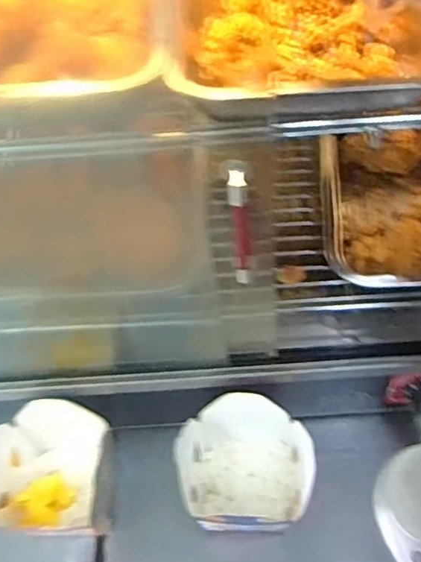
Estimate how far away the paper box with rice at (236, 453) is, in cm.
59.7
